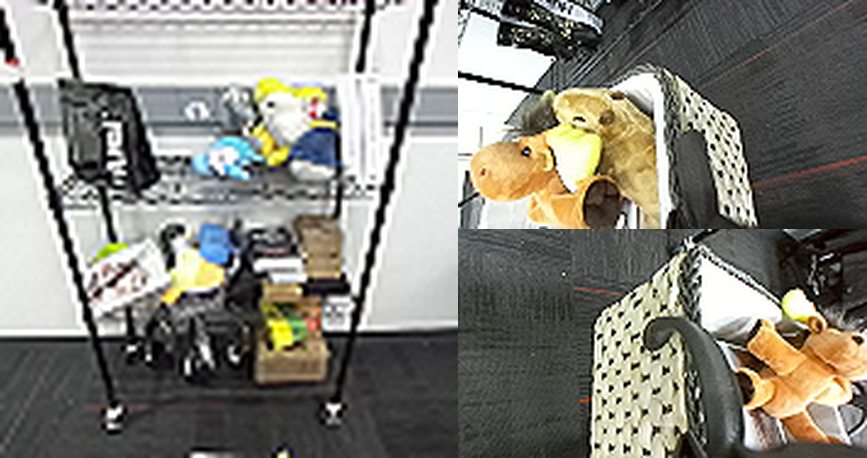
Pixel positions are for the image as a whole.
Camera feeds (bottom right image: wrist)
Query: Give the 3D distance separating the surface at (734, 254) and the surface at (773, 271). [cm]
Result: 52.2 centimeters
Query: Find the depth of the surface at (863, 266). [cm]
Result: 108.9 centimeters
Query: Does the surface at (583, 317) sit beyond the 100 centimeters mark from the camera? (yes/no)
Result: No
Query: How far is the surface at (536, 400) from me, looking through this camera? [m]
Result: 0.535 meters
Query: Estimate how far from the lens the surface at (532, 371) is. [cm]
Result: 53.7 centimeters
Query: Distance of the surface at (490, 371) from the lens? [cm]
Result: 48.2 centimeters
